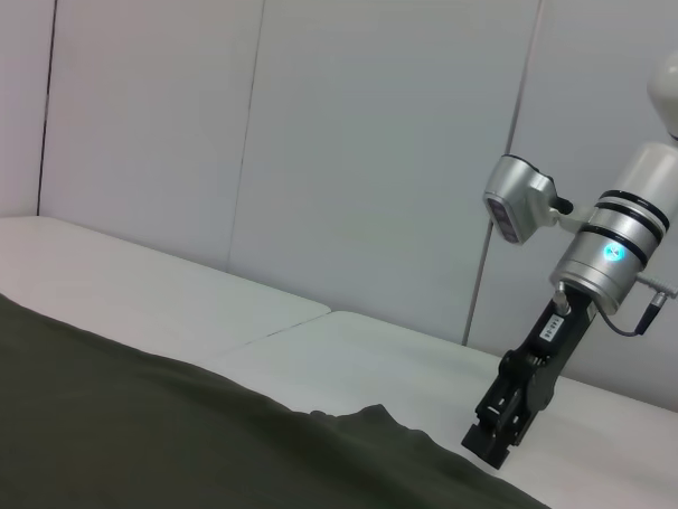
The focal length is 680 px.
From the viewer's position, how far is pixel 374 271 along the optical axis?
920mm

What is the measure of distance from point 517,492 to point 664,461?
0.681 ft

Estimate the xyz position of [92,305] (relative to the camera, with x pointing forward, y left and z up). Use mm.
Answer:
(780, 281, -59)

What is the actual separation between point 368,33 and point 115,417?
0.582 m

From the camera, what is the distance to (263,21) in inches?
37.26

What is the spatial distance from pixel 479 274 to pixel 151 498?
1.740ft

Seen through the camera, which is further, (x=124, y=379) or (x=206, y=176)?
(x=206, y=176)

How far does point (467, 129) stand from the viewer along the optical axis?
0.840 m

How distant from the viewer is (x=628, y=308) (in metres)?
0.784

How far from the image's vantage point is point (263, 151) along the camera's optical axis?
974 mm

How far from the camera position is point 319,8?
907mm

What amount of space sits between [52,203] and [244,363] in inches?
25.07

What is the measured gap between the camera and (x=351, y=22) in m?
0.889

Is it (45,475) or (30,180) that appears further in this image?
(30,180)

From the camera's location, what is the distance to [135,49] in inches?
41.09

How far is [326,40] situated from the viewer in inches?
35.76

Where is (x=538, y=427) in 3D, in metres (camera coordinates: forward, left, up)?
(0.652, -0.189, -0.165)

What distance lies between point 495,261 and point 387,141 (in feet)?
0.680

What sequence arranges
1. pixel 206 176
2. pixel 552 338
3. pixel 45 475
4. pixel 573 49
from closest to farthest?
pixel 45 475 < pixel 552 338 < pixel 573 49 < pixel 206 176

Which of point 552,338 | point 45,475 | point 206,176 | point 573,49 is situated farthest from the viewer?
point 206,176

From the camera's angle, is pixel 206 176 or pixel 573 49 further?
pixel 206 176

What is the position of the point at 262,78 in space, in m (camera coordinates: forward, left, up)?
(0.959, 0.107, 0.247)

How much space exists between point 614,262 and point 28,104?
0.937m
